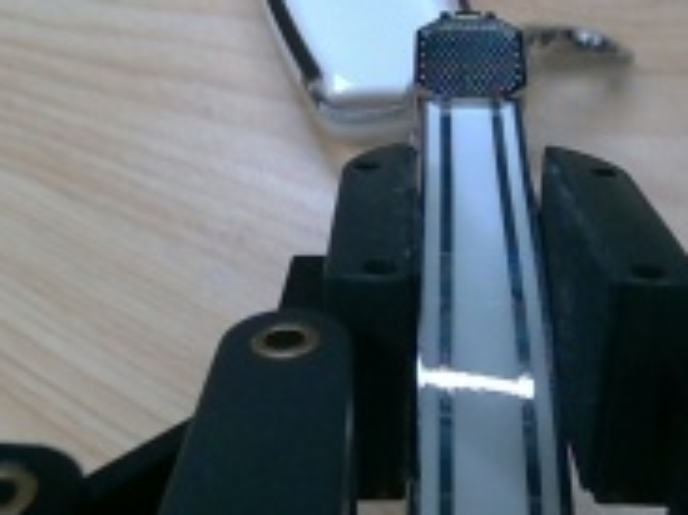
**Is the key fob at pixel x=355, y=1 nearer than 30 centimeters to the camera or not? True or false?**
True

